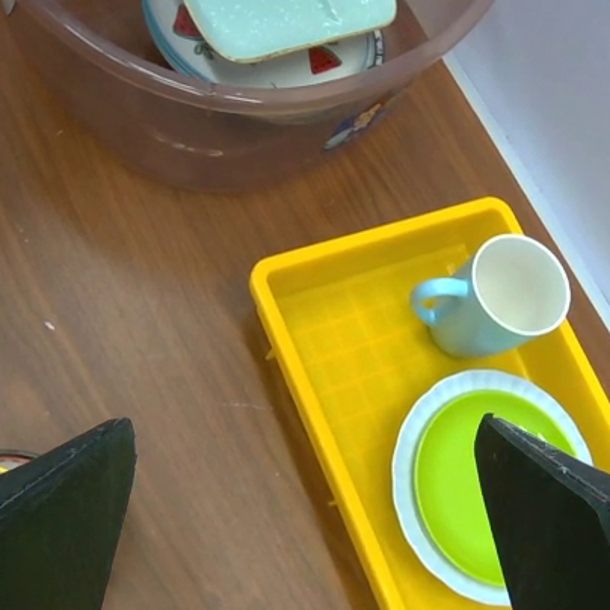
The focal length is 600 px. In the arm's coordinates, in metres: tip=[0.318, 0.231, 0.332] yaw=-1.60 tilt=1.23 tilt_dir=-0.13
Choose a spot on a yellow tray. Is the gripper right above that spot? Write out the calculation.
Yellow tray: at (343, 381)
Spot straight below the gripper: (194, 522)
Offset right in the image ≈ 0.115 m
Offset up in the image ≈ 0.115 m
Image right, in the arm's axes = (cos(yaw), sin(yaw)) = (cos(-1.60), sin(-1.60)) = (-0.029, -1.000)
Image up, in the arm's axes = (-sin(yaw), cos(yaw)) = (1.000, -0.029)
Move = offset right * image right + offset up * image up = 0.115 * (-0.029, -1.000) + 0.115 * (1.000, -0.029) = (0.112, -0.118) m
New position = tip + move = (0.318, 0.231) + (0.112, -0.118) = (0.430, 0.113) m
Length of the move = sqrt(0.112^2 + (-0.118)^2) = 0.163 m
Lined up (within 0.02 m)? 0.163 >= 0.02, so no
